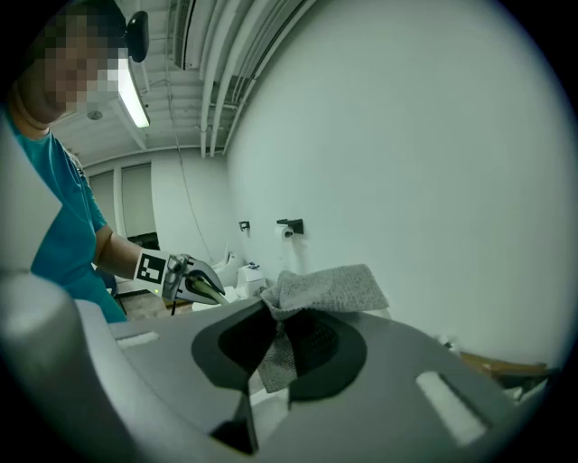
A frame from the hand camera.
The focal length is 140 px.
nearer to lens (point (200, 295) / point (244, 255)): Point (200, 295).
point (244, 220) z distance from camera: 199 cm.
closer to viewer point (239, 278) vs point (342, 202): Point (342, 202).
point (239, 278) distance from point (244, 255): 102 cm.
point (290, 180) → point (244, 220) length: 131 cm.
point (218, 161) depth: 256 cm.
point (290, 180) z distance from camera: 88 cm.
